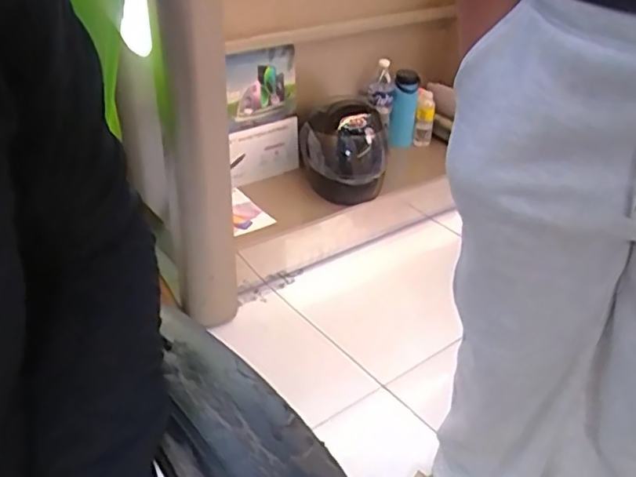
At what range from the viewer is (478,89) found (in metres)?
0.633

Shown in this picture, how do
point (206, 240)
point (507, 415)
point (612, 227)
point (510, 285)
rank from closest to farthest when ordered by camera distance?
point (612, 227)
point (510, 285)
point (507, 415)
point (206, 240)

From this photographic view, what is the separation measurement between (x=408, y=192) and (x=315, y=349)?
823 millimetres

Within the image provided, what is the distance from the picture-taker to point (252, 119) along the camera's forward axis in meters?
1.711

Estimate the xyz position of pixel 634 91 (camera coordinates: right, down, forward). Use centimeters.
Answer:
(25.6, -11.9, 49.7)

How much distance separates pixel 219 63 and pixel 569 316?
2.720 ft

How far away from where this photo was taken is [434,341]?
1463 millimetres

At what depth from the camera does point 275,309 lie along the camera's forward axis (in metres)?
1.622

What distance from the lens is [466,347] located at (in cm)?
85.6

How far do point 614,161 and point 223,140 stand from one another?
866 millimetres

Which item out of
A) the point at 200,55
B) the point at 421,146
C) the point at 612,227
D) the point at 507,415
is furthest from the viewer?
the point at 421,146

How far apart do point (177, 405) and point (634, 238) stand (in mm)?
454

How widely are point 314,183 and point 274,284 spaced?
1.278 ft

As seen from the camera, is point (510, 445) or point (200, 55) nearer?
point (510, 445)

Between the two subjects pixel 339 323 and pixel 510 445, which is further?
pixel 339 323

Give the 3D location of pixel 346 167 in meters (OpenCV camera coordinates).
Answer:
(0.077, -0.195, 1.683)

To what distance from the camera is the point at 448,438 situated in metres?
0.992

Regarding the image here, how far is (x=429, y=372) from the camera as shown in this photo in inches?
55.59

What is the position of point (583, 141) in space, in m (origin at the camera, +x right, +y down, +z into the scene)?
(0.243, -0.089, 0.562)

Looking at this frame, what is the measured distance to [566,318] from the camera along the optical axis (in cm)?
68.3

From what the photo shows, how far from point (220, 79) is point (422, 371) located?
0.785 metres

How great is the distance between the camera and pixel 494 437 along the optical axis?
0.923 meters

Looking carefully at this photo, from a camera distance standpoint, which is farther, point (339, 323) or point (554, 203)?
point (339, 323)
